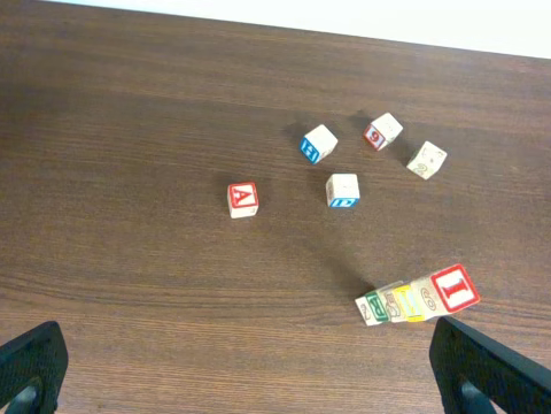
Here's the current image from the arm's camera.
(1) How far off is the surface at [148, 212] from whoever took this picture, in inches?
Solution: about 16.7 inches
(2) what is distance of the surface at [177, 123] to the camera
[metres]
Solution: about 0.473 metres
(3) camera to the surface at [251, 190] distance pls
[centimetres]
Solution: about 42.0 centimetres
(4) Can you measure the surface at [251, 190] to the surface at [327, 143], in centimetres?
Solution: about 11.4 centimetres
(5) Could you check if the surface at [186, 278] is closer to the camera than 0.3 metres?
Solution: nope
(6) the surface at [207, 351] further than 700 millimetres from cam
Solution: nope
